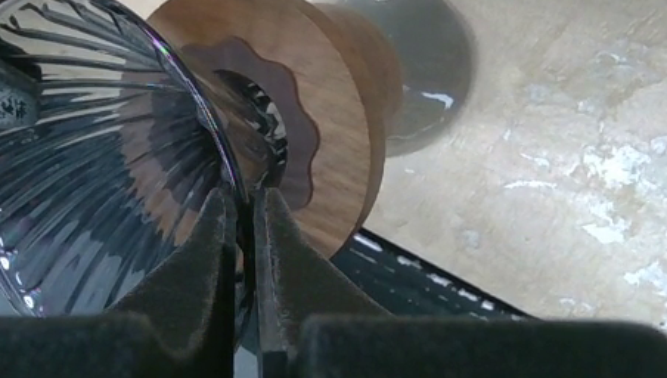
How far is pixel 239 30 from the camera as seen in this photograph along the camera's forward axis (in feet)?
0.629

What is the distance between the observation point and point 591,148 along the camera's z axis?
0.979 feet

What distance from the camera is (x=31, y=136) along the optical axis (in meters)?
0.180

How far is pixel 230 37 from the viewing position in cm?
19.4

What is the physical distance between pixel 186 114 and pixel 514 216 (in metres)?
0.193

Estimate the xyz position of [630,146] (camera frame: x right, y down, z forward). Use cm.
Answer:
(12.6, -1.9, 29.1)

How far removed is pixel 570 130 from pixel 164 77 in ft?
0.649

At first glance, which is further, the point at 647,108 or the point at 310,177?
the point at 647,108

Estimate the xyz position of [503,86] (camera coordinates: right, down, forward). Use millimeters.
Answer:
(78, -48, 306)

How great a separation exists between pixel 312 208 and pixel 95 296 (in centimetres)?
7.0

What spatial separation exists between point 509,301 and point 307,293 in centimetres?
27.0

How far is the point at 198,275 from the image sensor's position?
0.092 metres

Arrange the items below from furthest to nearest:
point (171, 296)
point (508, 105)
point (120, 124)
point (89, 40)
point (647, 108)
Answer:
point (508, 105) > point (647, 108) > point (120, 124) > point (89, 40) > point (171, 296)

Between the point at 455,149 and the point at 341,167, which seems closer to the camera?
the point at 341,167

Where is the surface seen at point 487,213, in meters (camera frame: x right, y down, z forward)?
(0.074, 0.011, 0.329)

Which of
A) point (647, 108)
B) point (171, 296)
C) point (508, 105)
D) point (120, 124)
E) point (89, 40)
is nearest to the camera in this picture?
point (171, 296)

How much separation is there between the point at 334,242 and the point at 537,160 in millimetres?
148

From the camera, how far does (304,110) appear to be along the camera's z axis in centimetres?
19.0

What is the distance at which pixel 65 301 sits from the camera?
184 mm

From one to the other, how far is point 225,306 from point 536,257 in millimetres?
267

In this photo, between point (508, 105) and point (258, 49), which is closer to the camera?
point (258, 49)

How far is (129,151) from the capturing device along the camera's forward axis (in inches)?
7.47

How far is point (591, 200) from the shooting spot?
30.5 centimetres
